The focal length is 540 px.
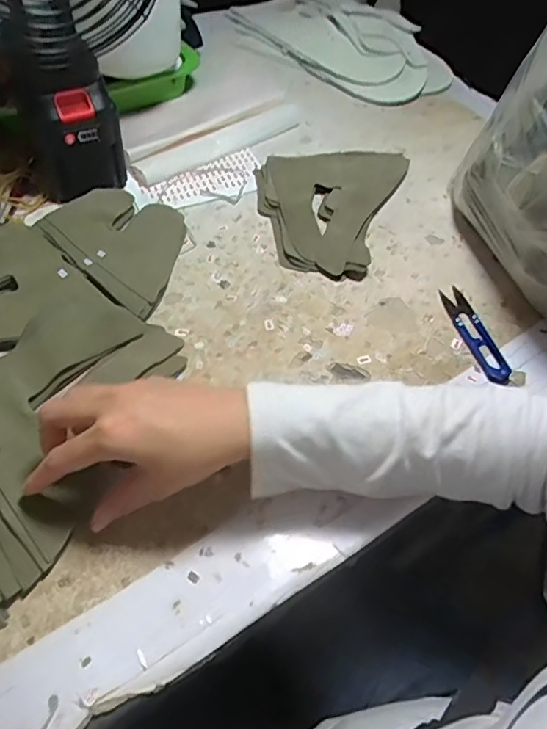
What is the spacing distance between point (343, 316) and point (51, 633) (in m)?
0.318

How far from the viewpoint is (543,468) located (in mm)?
332

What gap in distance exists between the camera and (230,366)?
0.432m

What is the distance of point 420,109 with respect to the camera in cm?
67.0

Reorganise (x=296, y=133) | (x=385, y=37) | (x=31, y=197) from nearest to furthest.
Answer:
(x=31, y=197) → (x=296, y=133) → (x=385, y=37)

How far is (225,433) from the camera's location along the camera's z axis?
30.3 centimetres

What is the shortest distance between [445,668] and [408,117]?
23.96 inches

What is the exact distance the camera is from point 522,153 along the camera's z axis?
0.394m

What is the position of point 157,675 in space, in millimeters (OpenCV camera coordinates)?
(-66, 177, 305)

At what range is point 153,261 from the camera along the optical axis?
0.474 metres

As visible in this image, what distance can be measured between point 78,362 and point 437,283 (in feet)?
1.052

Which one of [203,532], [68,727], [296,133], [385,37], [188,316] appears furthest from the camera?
[385,37]

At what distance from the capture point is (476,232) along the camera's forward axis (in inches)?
19.98

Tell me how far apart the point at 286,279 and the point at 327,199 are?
0.114 metres

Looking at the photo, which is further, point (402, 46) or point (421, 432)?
point (402, 46)

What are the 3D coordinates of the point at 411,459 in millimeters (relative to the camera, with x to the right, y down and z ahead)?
(83, 57, 324)

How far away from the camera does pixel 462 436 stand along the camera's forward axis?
0.324 meters

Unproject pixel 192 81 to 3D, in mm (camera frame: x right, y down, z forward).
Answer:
(-101, -355, 669)

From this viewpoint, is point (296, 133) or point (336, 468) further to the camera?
point (296, 133)

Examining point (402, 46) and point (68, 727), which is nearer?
point (68, 727)

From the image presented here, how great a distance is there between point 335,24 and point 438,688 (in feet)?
2.603

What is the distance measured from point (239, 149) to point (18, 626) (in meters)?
0.501

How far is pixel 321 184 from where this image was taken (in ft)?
1.807
